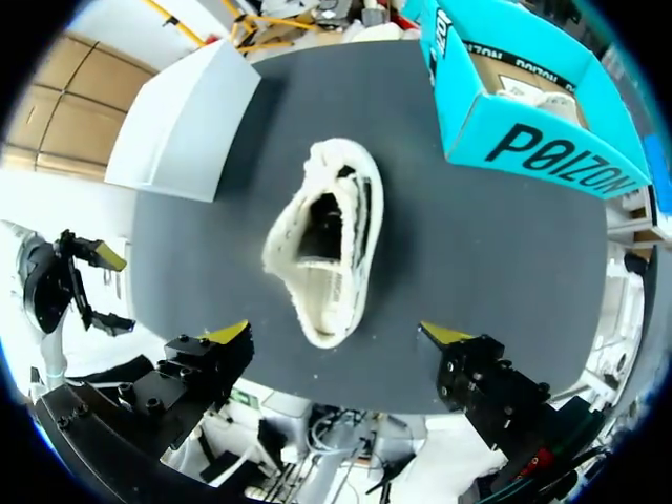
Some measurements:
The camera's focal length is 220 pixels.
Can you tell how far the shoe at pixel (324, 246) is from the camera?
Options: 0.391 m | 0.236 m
0.236 m
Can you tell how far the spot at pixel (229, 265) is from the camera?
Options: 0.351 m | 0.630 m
0.351 m
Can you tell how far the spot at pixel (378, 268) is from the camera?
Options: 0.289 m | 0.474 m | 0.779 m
0.289 m
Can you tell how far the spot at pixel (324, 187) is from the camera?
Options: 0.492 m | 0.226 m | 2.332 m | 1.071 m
0.226 m
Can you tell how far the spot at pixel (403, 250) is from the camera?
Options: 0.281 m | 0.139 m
0.281 m
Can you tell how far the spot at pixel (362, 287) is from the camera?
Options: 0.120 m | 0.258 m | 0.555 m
0.258 m
